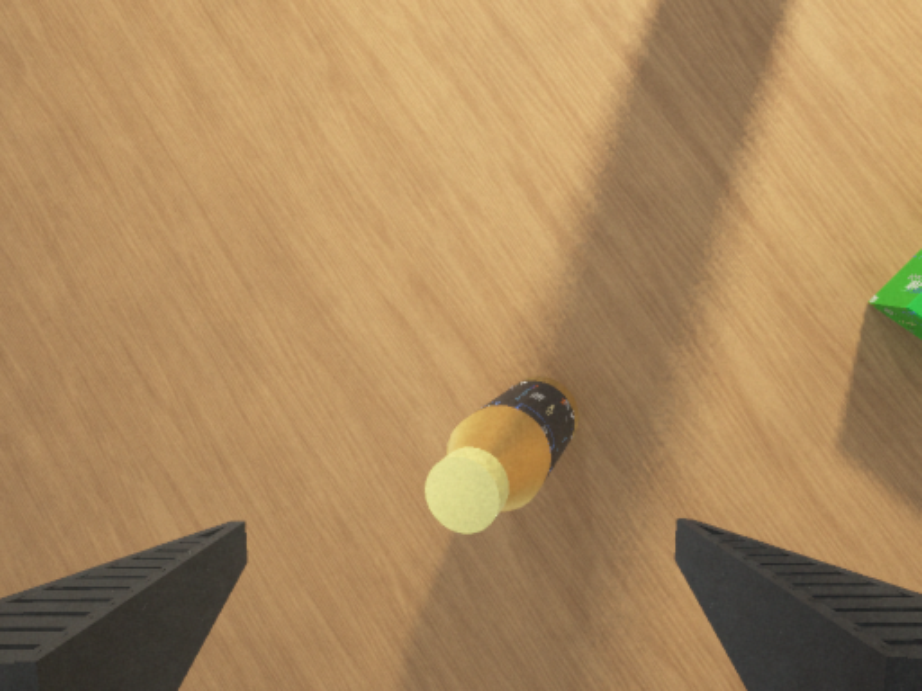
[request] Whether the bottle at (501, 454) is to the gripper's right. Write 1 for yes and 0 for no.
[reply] 1
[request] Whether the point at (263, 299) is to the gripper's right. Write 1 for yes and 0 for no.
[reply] 0
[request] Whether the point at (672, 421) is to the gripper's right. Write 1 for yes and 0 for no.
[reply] 1
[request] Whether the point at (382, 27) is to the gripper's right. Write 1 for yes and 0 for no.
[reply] 0
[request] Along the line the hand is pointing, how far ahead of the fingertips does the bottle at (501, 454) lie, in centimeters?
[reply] 8.9 centimeters
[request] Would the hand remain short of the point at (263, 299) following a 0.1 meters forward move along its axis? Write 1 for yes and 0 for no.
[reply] 1
